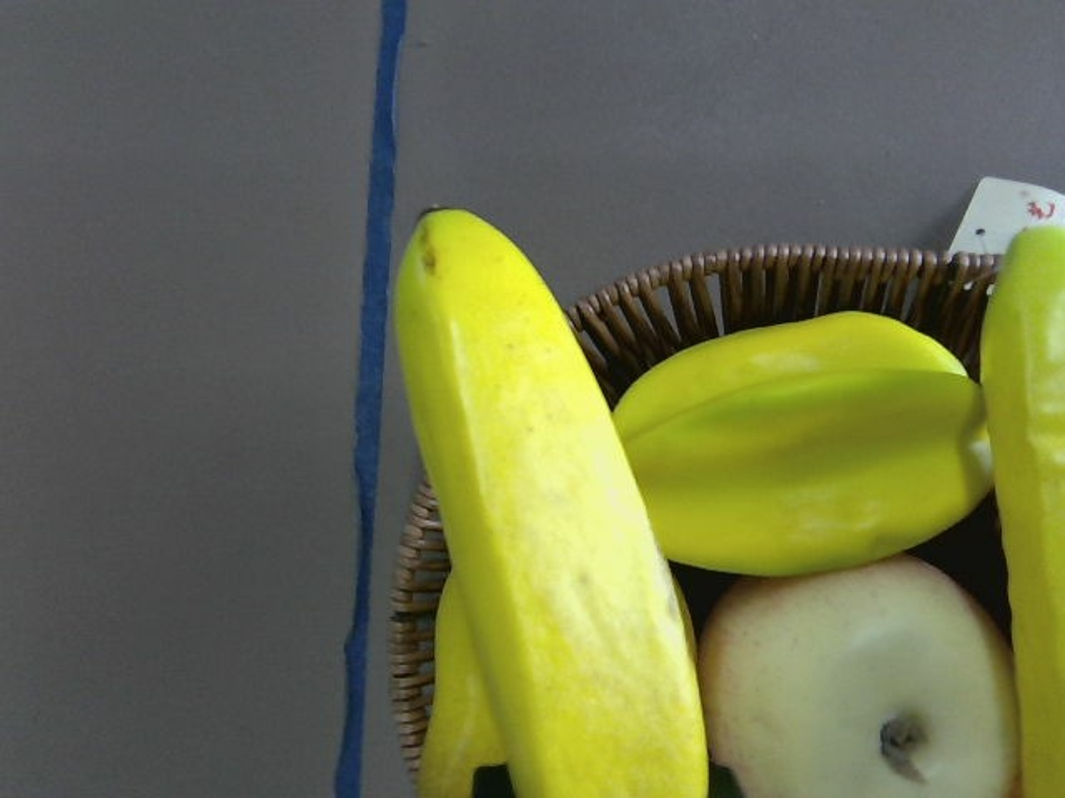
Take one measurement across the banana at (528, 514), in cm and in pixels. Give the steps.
Physical size ≈ 3.5 cm
Endpoints: (447, 537), (636, 485)
Apparent size = √((636 − 447)² + (537 − 485)²) = 196 px
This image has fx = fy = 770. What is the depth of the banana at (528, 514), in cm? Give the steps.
Depth = focal length × physical size ÷ apparent size = 770 × 3.5 ÷ 196 = 13.8 cm
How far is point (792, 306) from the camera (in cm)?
22.8
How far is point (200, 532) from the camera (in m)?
0.29
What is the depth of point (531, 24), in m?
0.28
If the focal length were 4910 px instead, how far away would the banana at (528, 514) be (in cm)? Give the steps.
Depth = focal length × physical size ÷ apparent size = 4910 × 3.5 ÷ 196 = 87.7 cm
